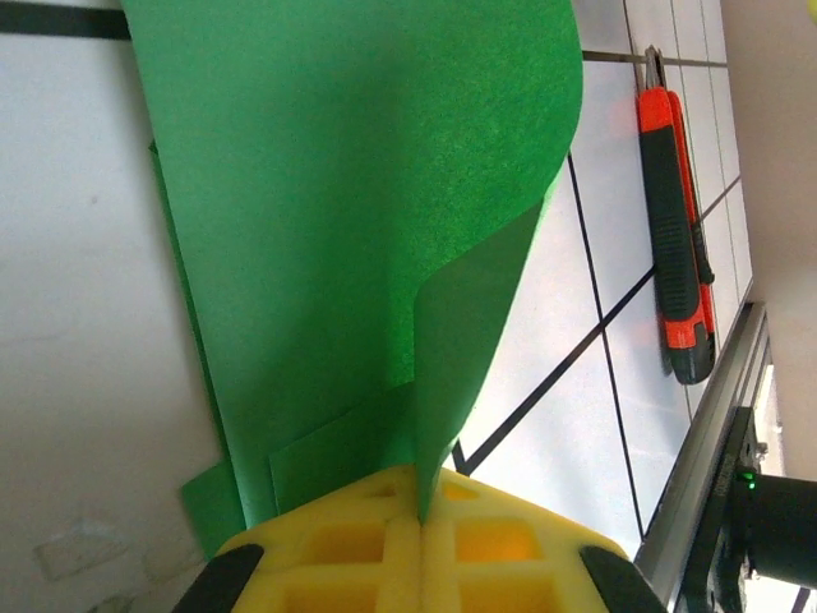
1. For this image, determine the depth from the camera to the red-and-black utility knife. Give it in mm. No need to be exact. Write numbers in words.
two hundred thirty-nine millimetres
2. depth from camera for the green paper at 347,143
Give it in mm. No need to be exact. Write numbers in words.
ninety-seven millimetres
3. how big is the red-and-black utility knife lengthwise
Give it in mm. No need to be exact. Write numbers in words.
one hundred sixty-four millimetres
